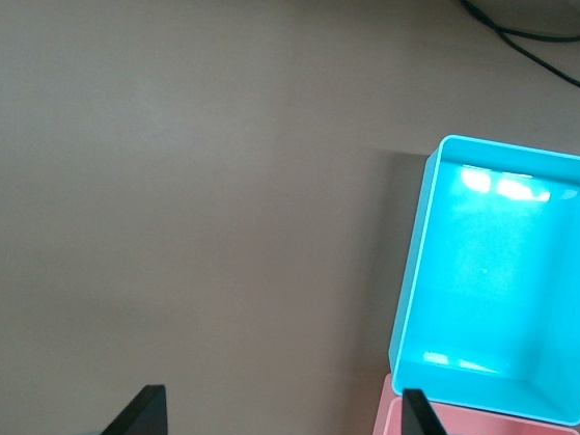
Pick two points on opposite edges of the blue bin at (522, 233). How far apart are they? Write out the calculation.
Actual size: about 32.3 cm
Edge pixels: (487, 409), (539, 149)
Size in the image = sqrt((539 - 487)^2 + (409 - 149)^2) = 265 px
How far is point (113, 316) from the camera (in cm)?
60.1
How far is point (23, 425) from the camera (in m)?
0.62
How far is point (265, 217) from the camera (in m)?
0.58
